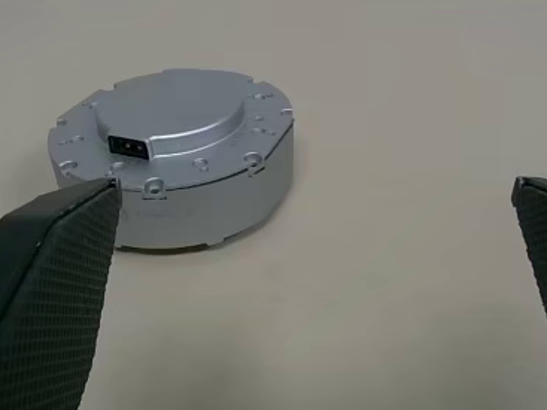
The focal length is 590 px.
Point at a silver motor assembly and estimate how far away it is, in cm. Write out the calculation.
Position in the image: (173, 157)
Edge pixels: (51, 158), (292, 158)
Span in pixels = 292 - 51 = 241 px
True span: about 8.6 cm
Depth = focal length * true span / span in pixels = 590 * 8.6 / 241 = 21.1 cm
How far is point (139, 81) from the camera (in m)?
0.235
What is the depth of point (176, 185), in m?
0.190
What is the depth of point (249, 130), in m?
0.212
